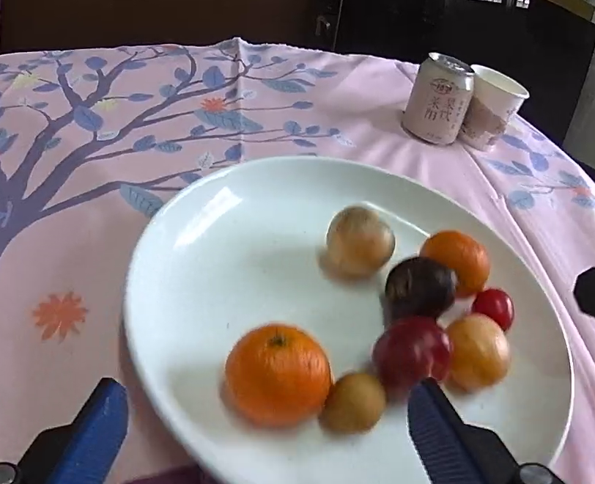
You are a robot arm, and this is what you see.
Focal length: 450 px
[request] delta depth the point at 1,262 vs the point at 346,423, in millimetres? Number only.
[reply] 46
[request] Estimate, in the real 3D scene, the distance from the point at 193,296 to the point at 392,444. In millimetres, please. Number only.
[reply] 129
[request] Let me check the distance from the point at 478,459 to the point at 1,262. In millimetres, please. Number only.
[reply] 273
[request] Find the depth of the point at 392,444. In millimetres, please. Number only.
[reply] 199
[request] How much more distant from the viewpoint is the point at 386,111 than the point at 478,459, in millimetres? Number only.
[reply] 428
